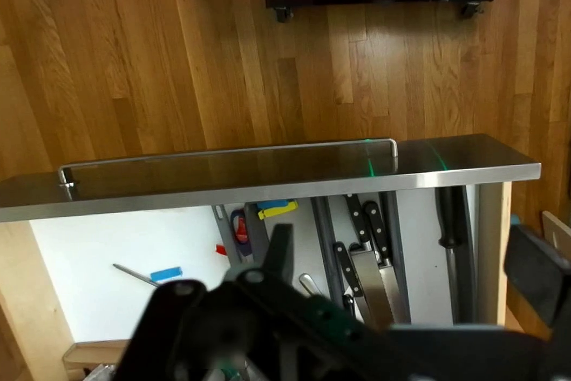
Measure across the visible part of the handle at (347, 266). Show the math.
Real size ≈ 10.6 cm
Endpoints: (336, 242), (361, 297)
Apparent size = √((361 − 336)² + (297 − 242)²) = 60 px
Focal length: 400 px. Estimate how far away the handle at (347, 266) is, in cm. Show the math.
Distance from the camera = focal length × real size / apparent size = 400 × 10.6 / 60 = 70.7 cm
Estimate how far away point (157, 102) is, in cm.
131.7
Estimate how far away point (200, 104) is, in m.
1.310
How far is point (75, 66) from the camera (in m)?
1.294
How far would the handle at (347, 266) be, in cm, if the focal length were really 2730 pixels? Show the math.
Distance from the camera = focal length × real size / apparent size = 2730 × 10.6 / 60 = 482.3 cm
